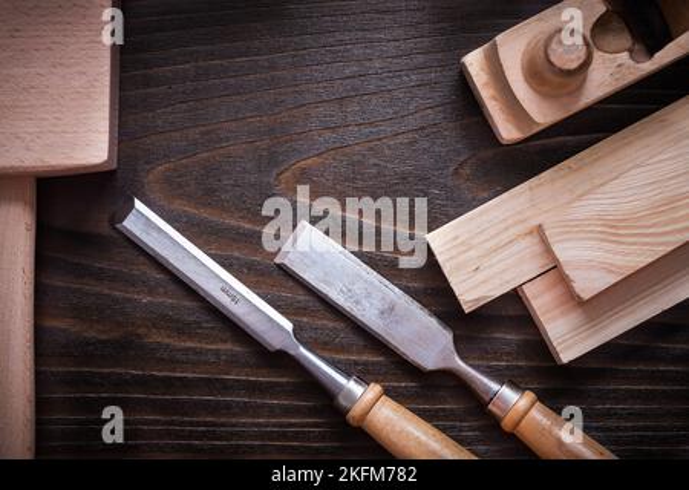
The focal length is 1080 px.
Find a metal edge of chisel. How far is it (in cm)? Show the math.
Location: (378, 308)
Opposite edges: (290, 238), (513, 400)
Apparent size = √((513 - 290)² + (400 - 238)²) = 276 px
Physical size ≈ 14.0 cm
Distance from the camera = focal length · physical size / apparent size = 1080 · 14.0 / 276 = 54.8 cm
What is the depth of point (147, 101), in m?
0.565
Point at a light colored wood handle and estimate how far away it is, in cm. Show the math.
Location: (401, 429)
Opposite edges: (355, 405), (475, 458)
Apparent size = √((475 - 355)² + (458 - 405)²) = 131 px
Physical size ≈ 6.4 cm
Distance from the camera = focal length · physical size / apparent size = 1080 · 6.4 / 131 = 52.8 cm
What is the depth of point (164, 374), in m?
0.556
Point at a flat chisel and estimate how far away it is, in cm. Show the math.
Location: (282, 337)
Opposite edges: (120, 212), (472, 457)
Apparent size = √((472 - 120)² + (457 - 212)²) = 429 px
Physical size ≈ 21.5 cm
Distance from the camera = focal length · physical size / apparent size = 1080 · 21.5 / 429 = 54.1 cm
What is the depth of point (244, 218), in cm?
56.2
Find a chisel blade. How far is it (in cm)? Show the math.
Location: (205, 276)
Opposite edges: (121, 209), (296, 349)
Apparent size = √((296 - 121)² + (349 - 209)²) = 224 px
Physical size ≈ 11.3 cm
Distance from the camera = focal length · physical size / apparent size = 1080 · 11.3 / 224 = 54.5 cm
